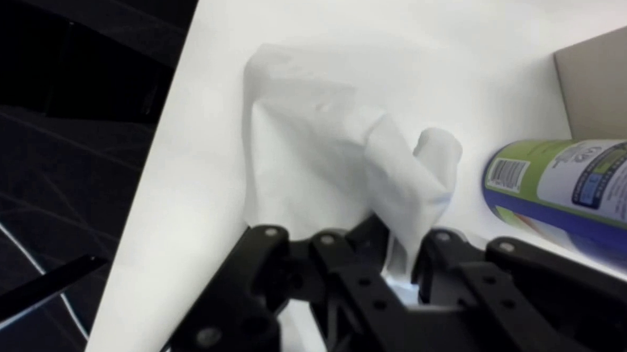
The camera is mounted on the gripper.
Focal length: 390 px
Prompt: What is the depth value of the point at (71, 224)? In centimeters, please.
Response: 108.0 cm

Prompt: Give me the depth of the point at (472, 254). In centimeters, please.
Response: 11.8 cm

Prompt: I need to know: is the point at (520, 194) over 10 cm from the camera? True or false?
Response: true

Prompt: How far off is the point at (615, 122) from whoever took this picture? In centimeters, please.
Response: 19.5 cm

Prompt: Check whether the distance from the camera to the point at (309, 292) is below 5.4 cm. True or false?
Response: false

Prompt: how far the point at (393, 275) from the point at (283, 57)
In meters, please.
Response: 0.131 m

